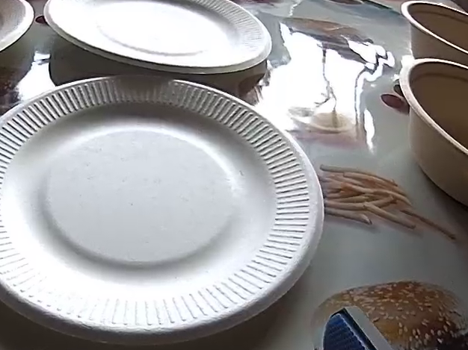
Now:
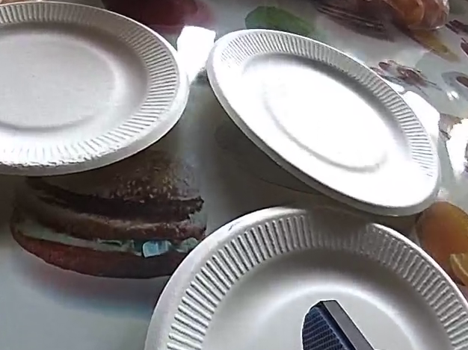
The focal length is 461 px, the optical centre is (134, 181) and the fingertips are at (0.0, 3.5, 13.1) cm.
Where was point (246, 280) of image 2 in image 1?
[48, 129]
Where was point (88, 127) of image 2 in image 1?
out of view
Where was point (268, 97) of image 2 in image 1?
[102, 21]
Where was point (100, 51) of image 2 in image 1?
out of view
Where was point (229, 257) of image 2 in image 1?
[33, 115]
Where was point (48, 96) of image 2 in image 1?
out of view
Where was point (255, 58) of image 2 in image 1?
out of view
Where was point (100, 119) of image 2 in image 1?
out of view
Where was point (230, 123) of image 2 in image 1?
[69, 44]
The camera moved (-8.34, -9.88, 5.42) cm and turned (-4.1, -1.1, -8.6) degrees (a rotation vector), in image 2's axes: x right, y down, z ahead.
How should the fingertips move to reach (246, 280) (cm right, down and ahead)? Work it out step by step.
Same point in image 1: (48, 129)
Lens distortion: small
With the camera's turn undone = (48, 129) rotated by (4.1, 1.1, 8.6) degrees = (67, 84)
Shift in y = 84 − 280 = -196 px
Pixels from centre = 84 − 181 = -97 px
Depth = (focal length × move down − pixels from centre × move ahead) ÷ shift = (461 × (-9.88) − (-97) × 5.42) ÷ (-196) = (-4554.68 − (-525.74)) ÷ (-196) = -4028.94 ÷ (-196) = 20.6 cm
Right of the camera ≈ 5.2 cm
Down from the camera ≈ 4.6 cm
From the fingertips = (right, down, depth) − fingertips = (5.2, 4.6, 20.6) − (0.0, 3.5, 13.1) = (5.2, 1.1, 7.5) cm
Would closing now pinch that exact spot? no
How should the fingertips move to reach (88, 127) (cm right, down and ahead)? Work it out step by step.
Same point in image 1: out of view, so can't triangulate
Depth ≈ 24.4 cm
Right of the camera = (x − centre x) × depth ÷ focal length = (88 − 134) × 24.4 ÷ 461 = -2.4 cm
Down from the camera = (y − centre y) × depth ÷ focal length = (127 − 181) × 24.4 ÷ 461 = -2.9 cm
From the fingertips = (right, down, depth) − fingertips = (-2.4, -2.9, 24.4) − (0.0, 3.5, 13.1) = (-2.4, -6.4, 11.3) cm
Would closing now pinch that exact spot? no
